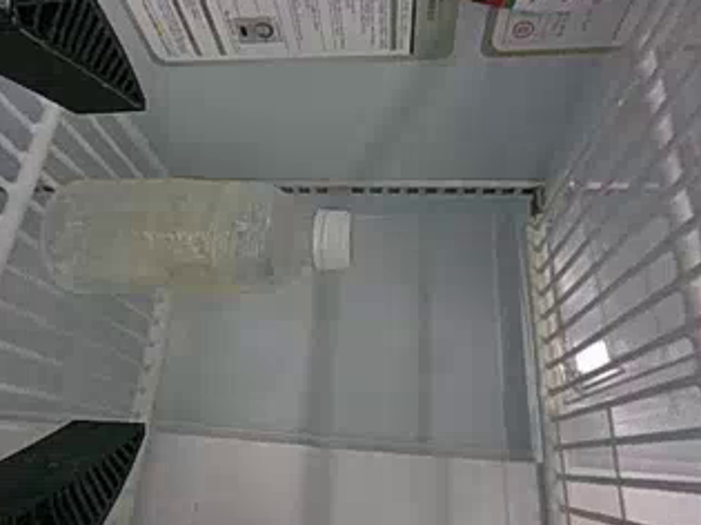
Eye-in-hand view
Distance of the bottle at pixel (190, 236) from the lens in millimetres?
Seen from the camera, the bottle at pixel (190, 236) lies at a depth of 230 mm.

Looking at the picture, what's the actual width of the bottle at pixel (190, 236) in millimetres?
The bottle at pixel (190, 236) has a width of 55 mm.

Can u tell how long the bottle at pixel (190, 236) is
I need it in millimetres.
At its longest, the bottle at pixel (190, 236) measures roughly 156 mm.

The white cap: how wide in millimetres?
The breadth of the white cap is about 17 mm.

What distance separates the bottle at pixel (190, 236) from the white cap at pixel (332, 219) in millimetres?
Straight-line distance, the bottle at pixel (190, 236) to the white cap at pixel (332, 219): 69 mm.

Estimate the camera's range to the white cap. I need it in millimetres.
The white cap is at a depth of 236 mm.

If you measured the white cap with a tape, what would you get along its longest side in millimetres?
The length of the white cap is about 28 mm.

